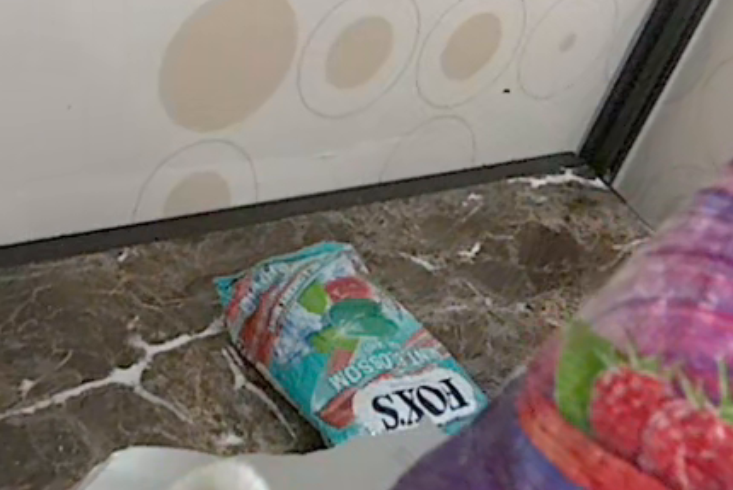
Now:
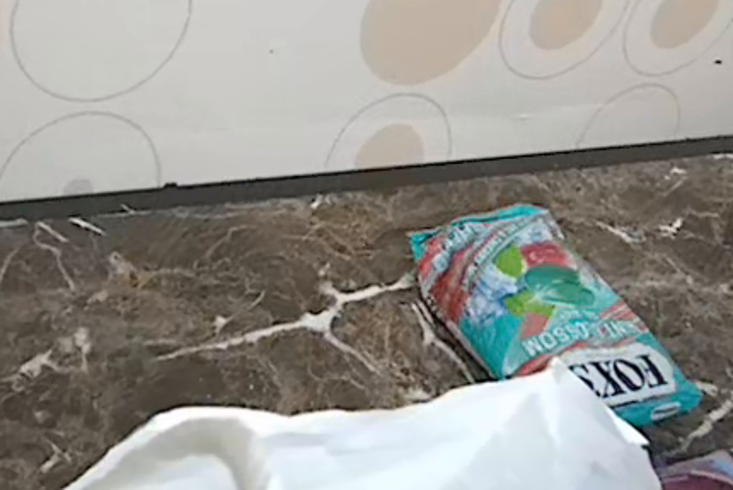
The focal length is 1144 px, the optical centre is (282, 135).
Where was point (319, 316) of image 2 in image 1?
[129, 370]
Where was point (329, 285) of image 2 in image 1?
[138, 338]
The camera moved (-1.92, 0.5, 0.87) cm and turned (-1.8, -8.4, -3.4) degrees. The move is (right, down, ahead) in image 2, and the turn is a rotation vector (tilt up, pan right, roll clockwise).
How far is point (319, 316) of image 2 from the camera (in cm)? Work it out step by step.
Match in image 1: (129, 370)
Lens distortion: small, but non-square pixels can throw off triangulation
Depth ≈ 64.7 cm
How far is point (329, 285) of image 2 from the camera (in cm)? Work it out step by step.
Match in image 1: (138, 338)
Lens distortion: small, but non-square pixels can throw off triangulation
Depth ≈ 66.8 cm
